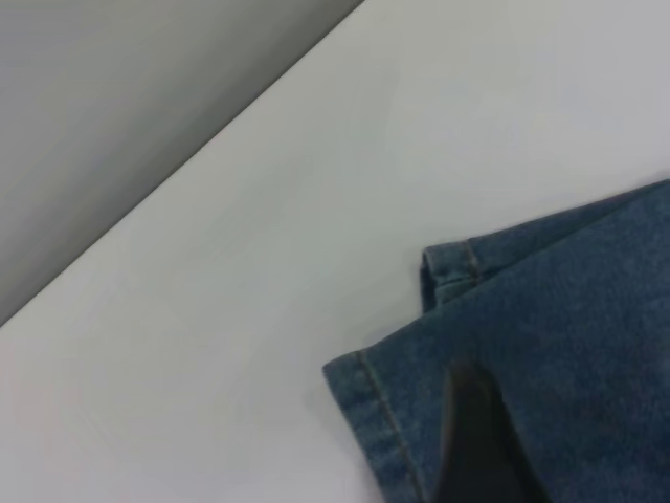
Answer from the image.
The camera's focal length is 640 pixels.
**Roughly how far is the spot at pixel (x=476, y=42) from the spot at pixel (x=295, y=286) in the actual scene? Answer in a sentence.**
A string stretched from the spot at pixel (x=476, y=42) to the spot at pixel (x=295, y=286) would measure 0.138 m.

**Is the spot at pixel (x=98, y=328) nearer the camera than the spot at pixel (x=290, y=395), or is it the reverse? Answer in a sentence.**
In this photo, of the spot at pixel (x=98, y=328) and the spot at pixel (x=290, y=395), the one closer to the camera is the spot at pixel (x=290, y=395).

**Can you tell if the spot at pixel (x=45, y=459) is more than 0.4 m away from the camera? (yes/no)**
No.

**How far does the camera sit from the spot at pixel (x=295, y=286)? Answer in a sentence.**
The distance from the camera to the spot at pixel (x=295, y=286) is 0.290 m.

